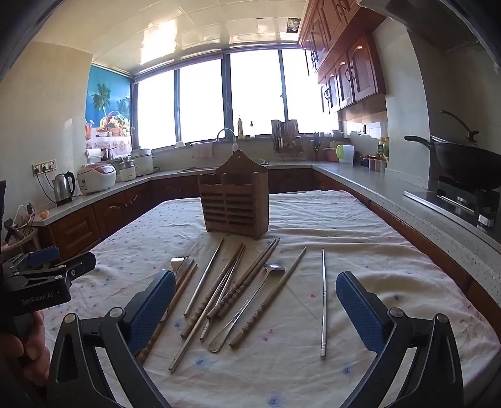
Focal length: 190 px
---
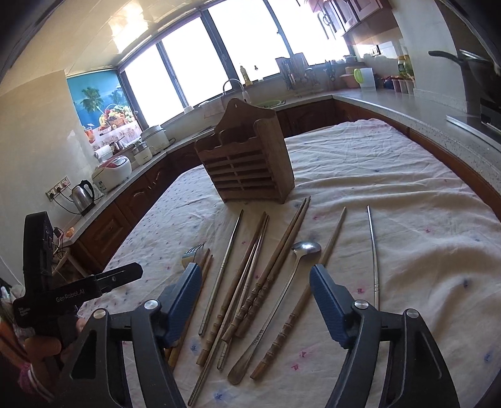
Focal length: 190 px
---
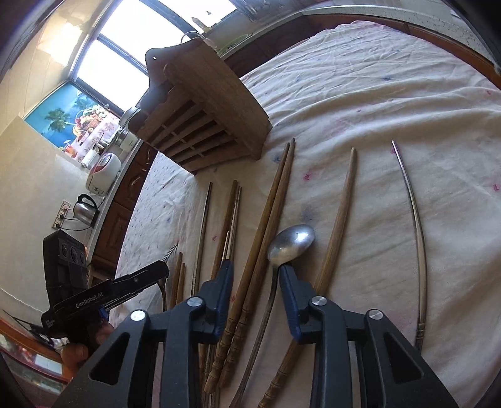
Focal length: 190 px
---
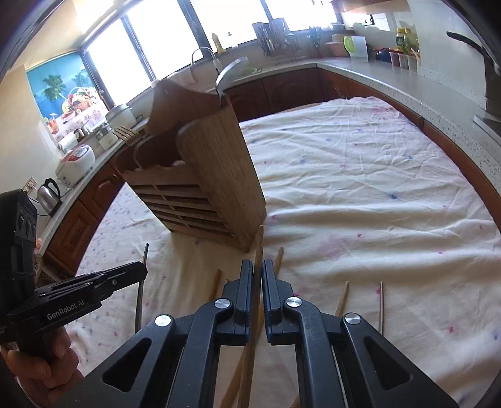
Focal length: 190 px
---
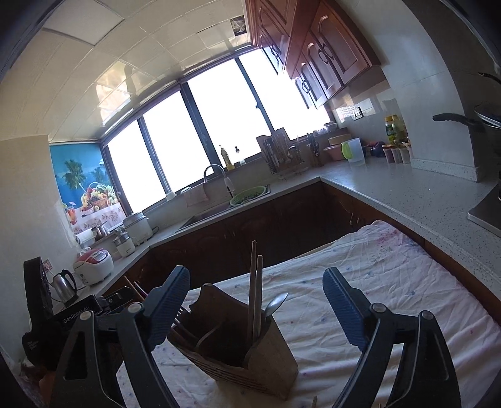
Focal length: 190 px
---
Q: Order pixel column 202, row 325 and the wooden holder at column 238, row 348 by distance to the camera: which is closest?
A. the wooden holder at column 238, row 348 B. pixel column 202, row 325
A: A
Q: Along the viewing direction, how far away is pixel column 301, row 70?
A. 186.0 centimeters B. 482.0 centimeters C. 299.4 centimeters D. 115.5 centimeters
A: D
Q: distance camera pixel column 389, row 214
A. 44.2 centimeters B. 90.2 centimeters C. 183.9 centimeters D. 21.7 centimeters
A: A
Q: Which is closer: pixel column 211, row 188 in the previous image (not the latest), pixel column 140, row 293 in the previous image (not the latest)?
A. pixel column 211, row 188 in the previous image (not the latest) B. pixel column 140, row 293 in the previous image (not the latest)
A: A
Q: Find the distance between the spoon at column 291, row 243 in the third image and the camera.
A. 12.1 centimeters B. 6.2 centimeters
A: A
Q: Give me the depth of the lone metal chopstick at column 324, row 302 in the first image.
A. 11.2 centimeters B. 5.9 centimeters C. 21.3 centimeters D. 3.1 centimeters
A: C
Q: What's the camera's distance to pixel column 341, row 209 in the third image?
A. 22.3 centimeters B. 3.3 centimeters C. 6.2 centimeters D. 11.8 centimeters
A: D
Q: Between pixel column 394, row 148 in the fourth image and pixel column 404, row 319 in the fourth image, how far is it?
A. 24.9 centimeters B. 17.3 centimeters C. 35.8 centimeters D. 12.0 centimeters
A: A
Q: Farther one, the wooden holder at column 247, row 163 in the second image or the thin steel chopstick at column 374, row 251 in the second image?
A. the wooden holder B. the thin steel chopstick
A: A
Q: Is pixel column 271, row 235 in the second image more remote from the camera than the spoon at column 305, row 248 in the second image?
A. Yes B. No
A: A
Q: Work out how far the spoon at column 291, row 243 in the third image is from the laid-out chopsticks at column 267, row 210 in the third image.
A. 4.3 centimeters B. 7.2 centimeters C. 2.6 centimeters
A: A
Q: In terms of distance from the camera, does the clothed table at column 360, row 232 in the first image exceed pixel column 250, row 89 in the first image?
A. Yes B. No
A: B
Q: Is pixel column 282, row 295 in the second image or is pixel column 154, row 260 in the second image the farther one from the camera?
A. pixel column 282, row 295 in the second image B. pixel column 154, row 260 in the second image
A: B
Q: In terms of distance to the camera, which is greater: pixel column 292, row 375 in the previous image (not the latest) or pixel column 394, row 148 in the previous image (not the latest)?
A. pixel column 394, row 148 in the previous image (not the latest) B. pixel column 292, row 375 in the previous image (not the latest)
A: A
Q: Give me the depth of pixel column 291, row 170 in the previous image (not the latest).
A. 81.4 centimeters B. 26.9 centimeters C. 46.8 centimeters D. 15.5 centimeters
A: B
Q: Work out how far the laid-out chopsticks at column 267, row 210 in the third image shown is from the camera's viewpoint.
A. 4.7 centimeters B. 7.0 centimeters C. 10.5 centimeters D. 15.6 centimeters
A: D
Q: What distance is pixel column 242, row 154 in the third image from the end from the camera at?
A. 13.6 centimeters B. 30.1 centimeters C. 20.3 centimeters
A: C
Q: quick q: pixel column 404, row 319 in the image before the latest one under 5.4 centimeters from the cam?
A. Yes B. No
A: B
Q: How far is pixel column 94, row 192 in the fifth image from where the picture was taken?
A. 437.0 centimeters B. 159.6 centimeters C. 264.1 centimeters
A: B
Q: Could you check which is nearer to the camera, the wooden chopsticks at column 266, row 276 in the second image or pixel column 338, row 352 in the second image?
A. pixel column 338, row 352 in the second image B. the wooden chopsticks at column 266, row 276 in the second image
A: A
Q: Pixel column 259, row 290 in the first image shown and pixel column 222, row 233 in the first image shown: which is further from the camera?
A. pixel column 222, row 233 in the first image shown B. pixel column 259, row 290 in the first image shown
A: A
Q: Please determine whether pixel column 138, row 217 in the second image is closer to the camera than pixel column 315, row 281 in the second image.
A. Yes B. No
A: B
